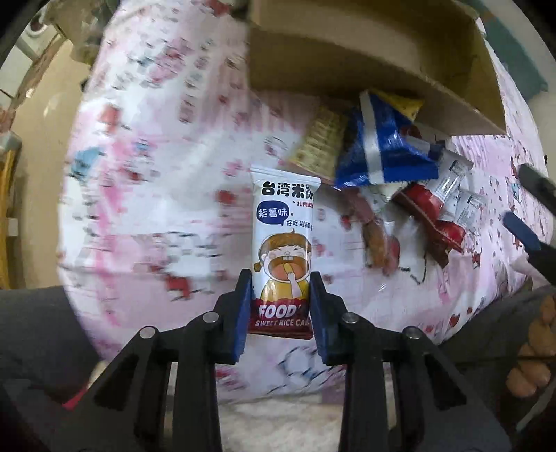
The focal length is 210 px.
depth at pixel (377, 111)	13.0 cm.
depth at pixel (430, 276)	17.7 cm.
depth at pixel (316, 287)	10.1 cm.
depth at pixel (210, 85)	16.2 cm.
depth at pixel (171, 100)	15.4 cm.
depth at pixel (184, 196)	15.5 cm.
